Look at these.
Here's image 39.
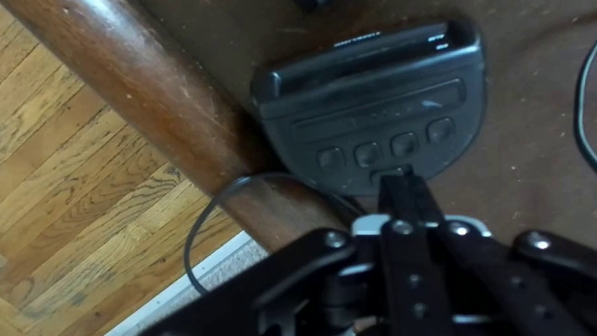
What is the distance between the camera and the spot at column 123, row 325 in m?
1.227 metres
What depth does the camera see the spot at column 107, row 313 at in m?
1.208 metres
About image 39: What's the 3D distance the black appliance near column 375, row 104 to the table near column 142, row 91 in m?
0.097 metres
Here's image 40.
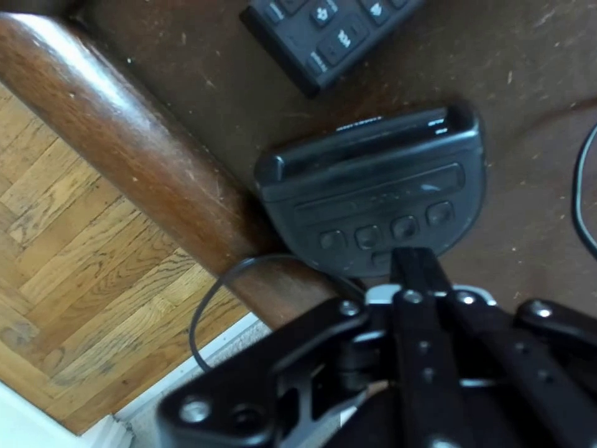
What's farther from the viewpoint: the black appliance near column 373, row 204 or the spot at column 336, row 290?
the spot at column 336, row 290
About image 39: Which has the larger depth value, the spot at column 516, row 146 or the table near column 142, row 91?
the spot at column 516, row 146
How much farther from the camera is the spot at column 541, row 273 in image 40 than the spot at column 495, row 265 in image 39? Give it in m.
0.138 metres
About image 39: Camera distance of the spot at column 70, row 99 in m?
0.949 metres
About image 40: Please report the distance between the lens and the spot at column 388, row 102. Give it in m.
0.205 metres
